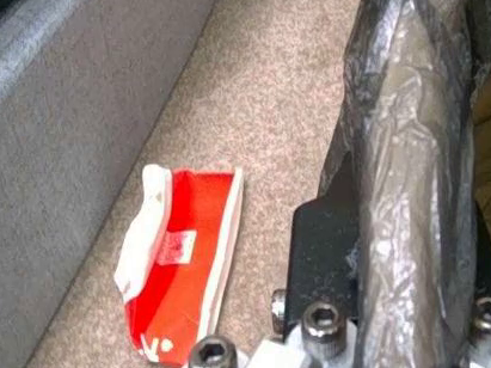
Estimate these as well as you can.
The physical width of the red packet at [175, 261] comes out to 99 mm.
